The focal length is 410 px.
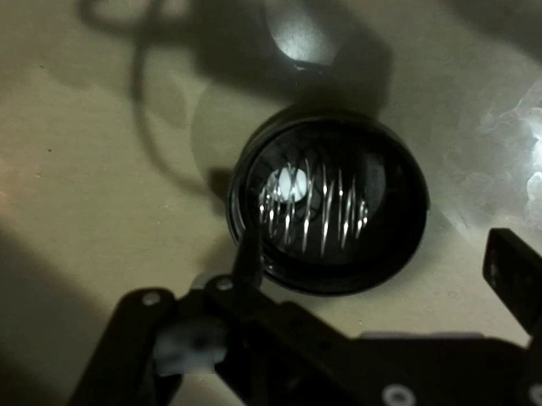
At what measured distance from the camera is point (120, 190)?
26.5cm

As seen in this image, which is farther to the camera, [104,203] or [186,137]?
[104,203]

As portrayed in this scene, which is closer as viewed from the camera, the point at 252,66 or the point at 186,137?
the point at 252,66

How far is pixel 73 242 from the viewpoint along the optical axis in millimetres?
290

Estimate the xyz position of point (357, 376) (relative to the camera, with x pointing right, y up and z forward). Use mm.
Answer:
(15, -31, 72)

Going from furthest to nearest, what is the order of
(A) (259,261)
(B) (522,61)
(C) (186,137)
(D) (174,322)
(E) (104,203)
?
(E) (104,203)
(C) (186,137)
(B) (522,61)
(A) (259,261)
(D) (174,322)

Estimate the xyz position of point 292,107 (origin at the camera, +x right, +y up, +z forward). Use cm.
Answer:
(1.2, 5.2, 22.3)

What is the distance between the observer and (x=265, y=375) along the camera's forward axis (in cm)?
9.8

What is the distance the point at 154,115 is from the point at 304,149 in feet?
0.301

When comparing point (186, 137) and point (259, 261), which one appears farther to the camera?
point (186, 137)

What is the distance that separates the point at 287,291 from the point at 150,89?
0.153m

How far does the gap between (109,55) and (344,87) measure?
12.6 centimetres

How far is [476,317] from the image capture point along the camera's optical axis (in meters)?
0.264

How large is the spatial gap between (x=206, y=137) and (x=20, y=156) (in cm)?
12.1

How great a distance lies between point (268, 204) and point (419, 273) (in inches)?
4.46

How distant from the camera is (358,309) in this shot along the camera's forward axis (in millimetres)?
277

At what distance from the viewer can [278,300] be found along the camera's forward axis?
0.285 m

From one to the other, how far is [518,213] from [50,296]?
0.322 m

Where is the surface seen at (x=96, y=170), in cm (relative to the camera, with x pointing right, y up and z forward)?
(-10.6, 2.0, 26.1)

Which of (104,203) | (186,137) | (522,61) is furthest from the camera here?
(104,203)

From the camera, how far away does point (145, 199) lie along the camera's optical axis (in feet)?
0.869

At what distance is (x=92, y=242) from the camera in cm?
28.7

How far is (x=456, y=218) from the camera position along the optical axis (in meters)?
0.235
